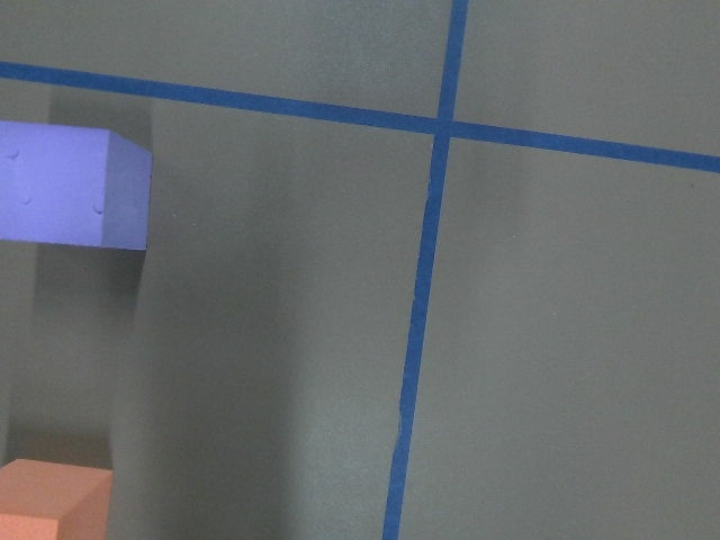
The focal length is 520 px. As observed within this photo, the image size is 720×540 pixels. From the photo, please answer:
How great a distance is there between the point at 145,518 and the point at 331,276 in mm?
193

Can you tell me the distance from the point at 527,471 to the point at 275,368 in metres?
0.175

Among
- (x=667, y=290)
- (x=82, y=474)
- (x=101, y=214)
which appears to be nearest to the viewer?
(x=101, y=214)

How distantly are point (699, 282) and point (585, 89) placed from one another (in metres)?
0.145

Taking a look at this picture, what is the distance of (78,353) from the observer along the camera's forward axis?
0.323m

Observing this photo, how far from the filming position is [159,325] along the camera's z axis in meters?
0.325

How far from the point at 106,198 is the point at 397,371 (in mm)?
196

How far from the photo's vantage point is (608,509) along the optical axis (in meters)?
0.337

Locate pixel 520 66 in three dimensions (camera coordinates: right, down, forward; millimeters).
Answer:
(102, -128, 330)

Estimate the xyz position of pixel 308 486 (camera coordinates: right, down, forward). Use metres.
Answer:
(-0.033, 0.139, 0.330)

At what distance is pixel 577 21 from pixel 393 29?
11.8cm

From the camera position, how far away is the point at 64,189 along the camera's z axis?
26.2cm

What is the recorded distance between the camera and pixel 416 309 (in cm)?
33.1

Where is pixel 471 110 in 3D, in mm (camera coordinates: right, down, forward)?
(71, -100, 329)

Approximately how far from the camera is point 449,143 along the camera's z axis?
32.9cm

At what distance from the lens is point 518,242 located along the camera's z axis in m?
0.332

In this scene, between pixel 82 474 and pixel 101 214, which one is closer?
pixel 101 214

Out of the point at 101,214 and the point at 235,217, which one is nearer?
the point at 101,214

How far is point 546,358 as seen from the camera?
1.095 ft

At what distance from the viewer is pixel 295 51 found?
32.5 centimetres

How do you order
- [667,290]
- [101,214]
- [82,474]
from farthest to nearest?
[667,290]
[82,474]
[101,214]

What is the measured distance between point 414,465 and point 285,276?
146 millimetres
